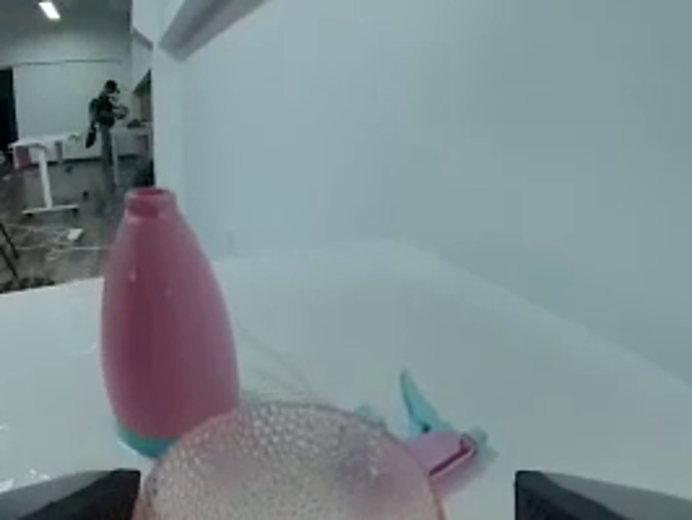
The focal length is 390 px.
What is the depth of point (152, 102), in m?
2.99
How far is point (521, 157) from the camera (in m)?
0.48
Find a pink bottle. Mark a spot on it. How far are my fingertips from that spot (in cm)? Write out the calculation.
Where the fingertips would meet: at (290, 470), depth: about 10.7 cm
Pink bottle: at (165, 331), depth: about 19.9 cm
Ahead = object depth - fingertip depth = 19.9 - 10.7 = 9.2 cm
Right of the fingertips: about -7.1 cm
Down from the fingertips: about -2.9 cm
Straight-line distance = sqrt(ahead^2 + right^2 + down^2) = sqrt(9.2^2 + (-7.1)^2 + (-2.9)^2) = 12.0 cm
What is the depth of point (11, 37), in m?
3.60
